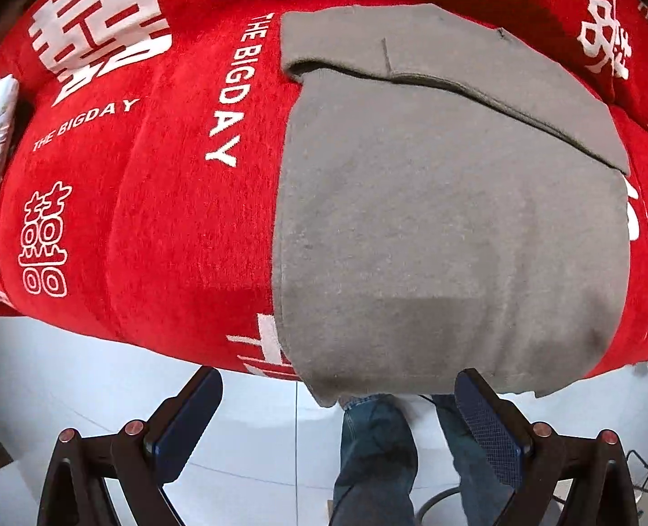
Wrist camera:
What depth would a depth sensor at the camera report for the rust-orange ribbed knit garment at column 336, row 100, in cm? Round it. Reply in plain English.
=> I don't see the rust-orange ribbed knit garment anywhere in the frame.
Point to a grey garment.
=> column 446, row 233
